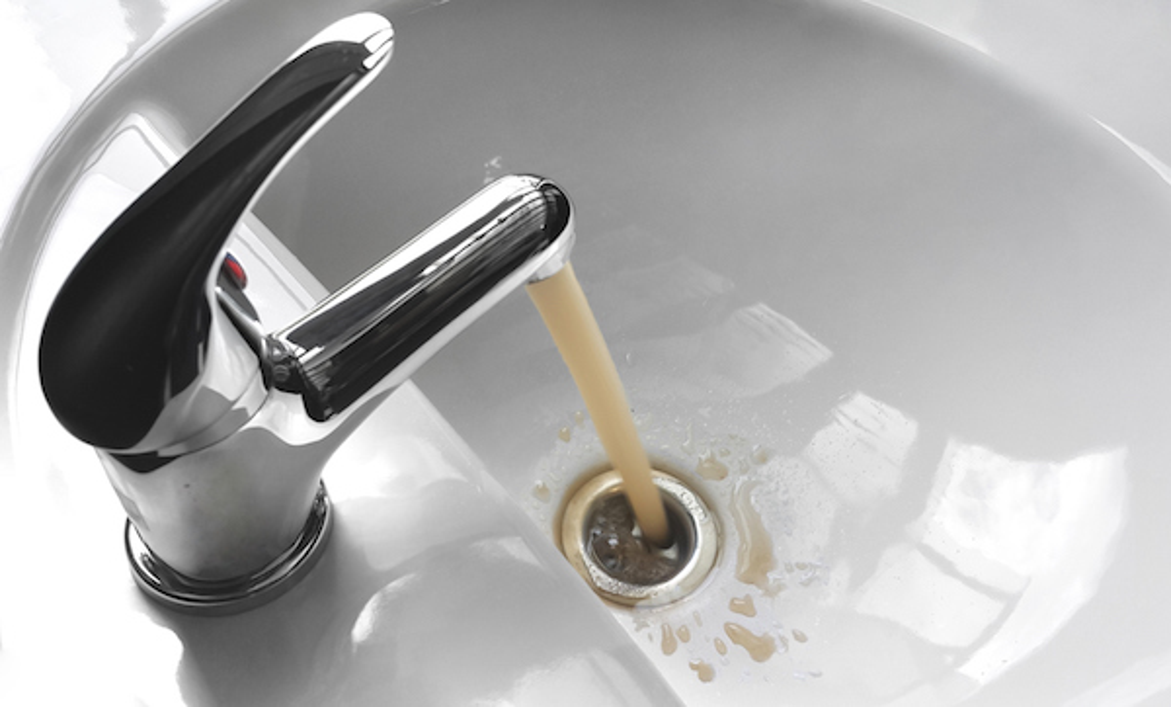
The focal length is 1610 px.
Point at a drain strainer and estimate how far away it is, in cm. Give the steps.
Position in the image: (627, 547)
Edge pixels: (563, 526), (715, 559)
Apparent size = √((715 - 563)² + (559 - 526)²) = 156 px
Physical size ≈ 5.8 cm
Depth = focal length × physical size / apparent size = 1610 × 5.8 / 156 = 59.9 cm
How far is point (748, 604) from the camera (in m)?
0.57
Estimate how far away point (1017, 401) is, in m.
0.56
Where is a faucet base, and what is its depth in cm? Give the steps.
Position in the image: (233, 588)
Edge pixels: (143, 590), (323, 549)
Apparent size = √((323 - 143)² + (590 - 549)²) = 185 px
Physical size ≈ 5.0 cm
Depth = focal length × physical size / apparent size = 1610 × 5.0 / 185 = 43.5 cm
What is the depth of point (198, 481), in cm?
40.5
